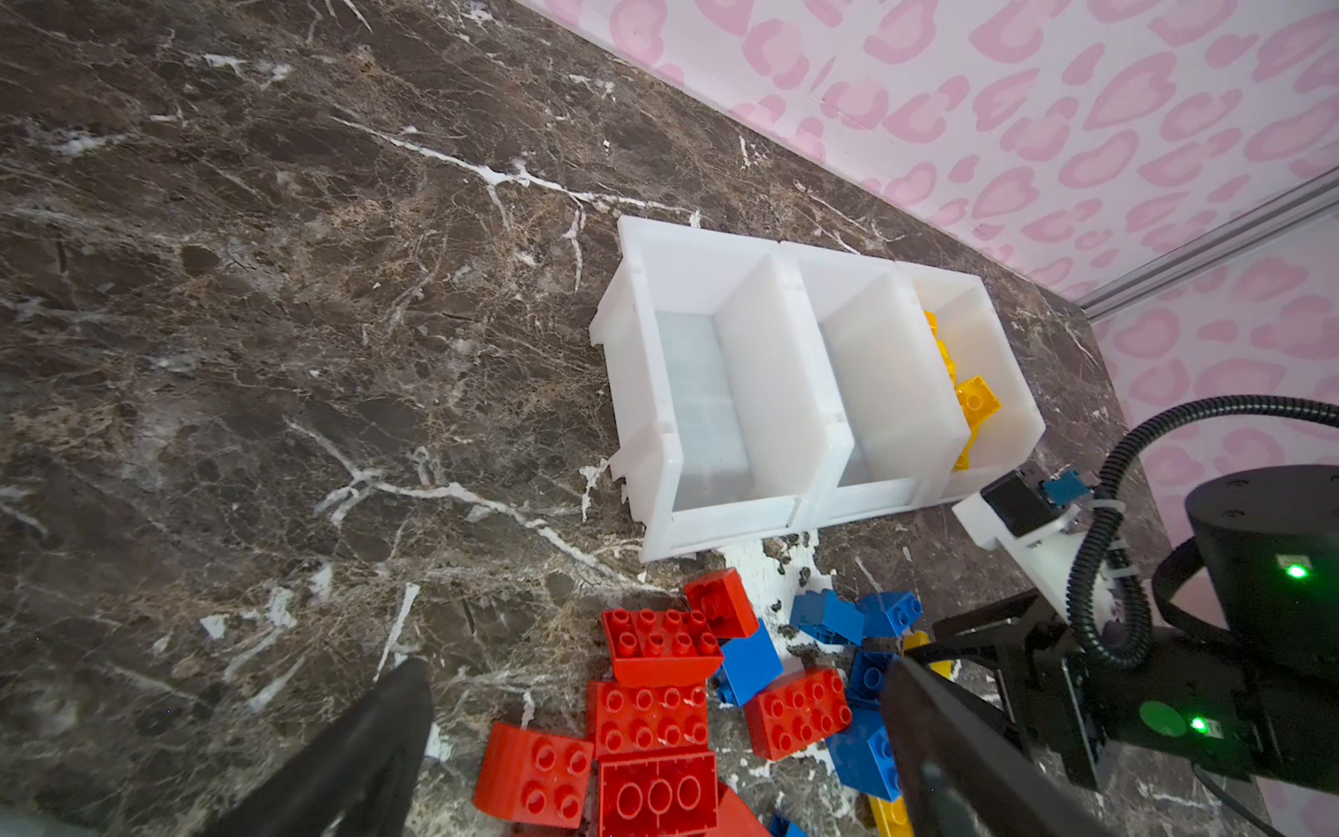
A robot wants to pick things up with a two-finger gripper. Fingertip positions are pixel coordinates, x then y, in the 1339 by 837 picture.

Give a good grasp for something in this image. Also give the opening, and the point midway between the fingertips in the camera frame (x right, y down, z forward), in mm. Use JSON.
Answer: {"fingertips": [[811, 653], [824, 583]], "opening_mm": 45, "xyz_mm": [111, 128, 319]}

